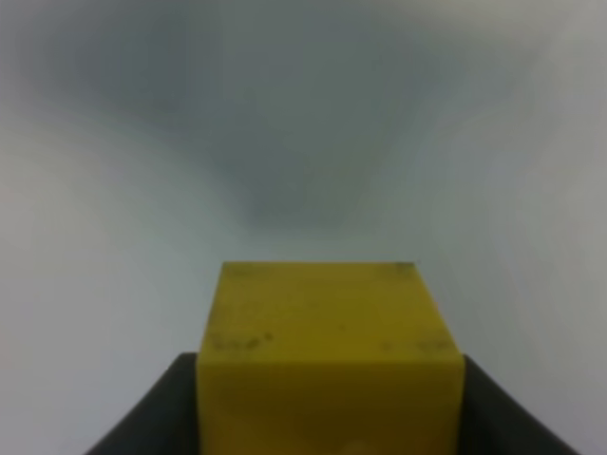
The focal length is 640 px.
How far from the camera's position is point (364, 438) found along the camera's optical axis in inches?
3.87

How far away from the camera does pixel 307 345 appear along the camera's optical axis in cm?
9.8

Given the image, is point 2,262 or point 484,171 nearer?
point 484,171

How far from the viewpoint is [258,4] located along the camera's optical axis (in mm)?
157

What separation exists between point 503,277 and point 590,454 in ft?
0.284

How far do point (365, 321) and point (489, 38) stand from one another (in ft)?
0.290

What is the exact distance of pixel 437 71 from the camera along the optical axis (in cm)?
16.3

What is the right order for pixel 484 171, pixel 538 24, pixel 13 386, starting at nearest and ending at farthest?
pixel 538 24, pixel 484 171, pixel 13 386

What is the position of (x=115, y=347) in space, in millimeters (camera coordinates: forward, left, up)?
(219, 63, -41)

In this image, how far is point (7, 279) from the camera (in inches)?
8.12

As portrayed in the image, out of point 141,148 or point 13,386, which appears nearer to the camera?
point 141,148

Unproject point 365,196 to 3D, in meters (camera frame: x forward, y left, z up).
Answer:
(0.183, -0.018, 0.009)

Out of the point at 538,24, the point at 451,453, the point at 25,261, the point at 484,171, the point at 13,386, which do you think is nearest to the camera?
the point at 451,453

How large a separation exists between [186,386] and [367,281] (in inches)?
1.54

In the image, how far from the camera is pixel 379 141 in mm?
174

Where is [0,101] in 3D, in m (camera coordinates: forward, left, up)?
(0.175, 0.082, 0.034)

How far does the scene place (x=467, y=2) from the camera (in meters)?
0.154

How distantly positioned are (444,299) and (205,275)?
0.075m

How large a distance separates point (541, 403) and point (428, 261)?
0.071 meters

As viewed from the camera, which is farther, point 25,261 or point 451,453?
point 25,261

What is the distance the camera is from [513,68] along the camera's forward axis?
162mm

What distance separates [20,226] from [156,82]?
0.215 ft

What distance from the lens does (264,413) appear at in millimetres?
96
